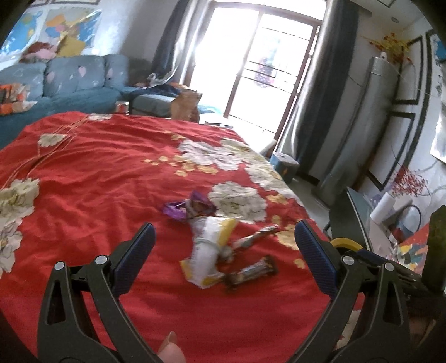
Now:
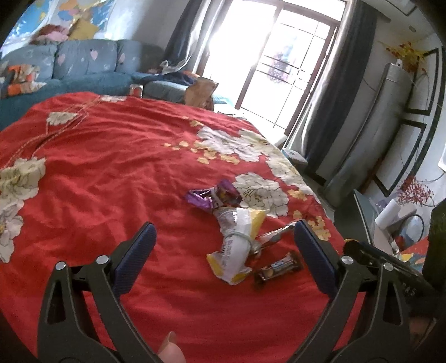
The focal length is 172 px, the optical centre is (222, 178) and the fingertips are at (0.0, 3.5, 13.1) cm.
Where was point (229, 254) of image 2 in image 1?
[196, 260]
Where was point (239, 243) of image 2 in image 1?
[206, 250]
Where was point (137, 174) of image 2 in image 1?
[118, 191]
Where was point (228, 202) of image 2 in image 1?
[203, 211]
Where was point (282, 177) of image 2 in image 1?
[261, 183]
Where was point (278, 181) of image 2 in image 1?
[256, 188]
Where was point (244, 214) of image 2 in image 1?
[213, 223]
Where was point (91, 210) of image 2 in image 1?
[79, 224]
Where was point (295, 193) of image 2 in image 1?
[274, 198]
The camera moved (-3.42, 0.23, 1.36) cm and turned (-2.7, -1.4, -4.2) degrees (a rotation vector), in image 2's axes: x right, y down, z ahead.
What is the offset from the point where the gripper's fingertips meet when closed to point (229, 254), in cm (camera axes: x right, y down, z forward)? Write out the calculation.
In image 1: (196, 260)
Lens distortion: too large to triangulate
Estimated depth ≈ 14.9 cm
Right of the camera ≈ 0.6 cm
Down from the camera ≈ 7.1 cm
Offset = (right, down, depth) - fingertips = (0.6, 7.1, 14.9) - (0.0, 3.5, 13.1) = (0.6, 3.6, 1.8) cm
Between the fingers? no
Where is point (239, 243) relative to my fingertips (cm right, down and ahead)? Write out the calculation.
In image 1: (206, 250)
Lens distortion: too large to triangulate
Estimated depth ≈ 15.8 cm
Right of the camera ≈ 1.6 cm
Down from the camera ≈ 6.4 cm
Offset = (right, down, depth) - fingertips = (1.6, 6.4, 15.8) - (0.0, 3.5, 13.1) = (1.6, 2.9, 2.7) cm
Between the fingers? no
